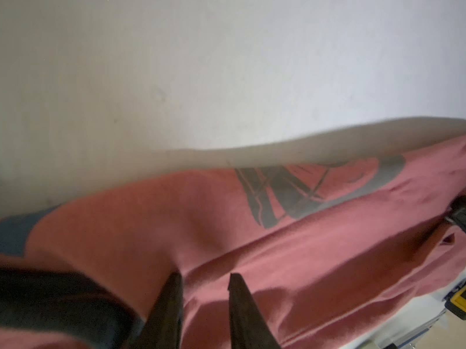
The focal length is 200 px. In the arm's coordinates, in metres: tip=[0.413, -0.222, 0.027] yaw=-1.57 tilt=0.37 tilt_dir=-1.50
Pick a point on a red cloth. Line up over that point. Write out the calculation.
Red cloth: at (332, 268)
Spot straight below the gripper: (199, 272)
Error right in the image ≈ 0.111 m
Error up in the image ≈ -0.042 m, after correcting for the viewing angle (in raw pixels, the point is above the landing spot)
Image right, in the arm's axes = (cos(yaw), sin(yaw)) = (cos(-1.57), sin(-1.57)) = (0.001, -1.000)
Image up, in the arm's axes = (-sin(yaw), cos(yaw)) = (1.000, 0.001)
Move = error right * image right + error up * image up = 0.111 * (0.001, -1.000) + (-0.042) * (1.000, 0.001) = (-0.042, -0.111) m
Goal = tip + move = (0.413, -0.222) + (-0.042, -0.111) = (0.371, -0.333) m
Length of the move = sqrt((-0.042)^2 + (-0.111)^2) = 0.119 m
Lined up before the move (within 0.02 m)? 0.119 >= 0.02, so no
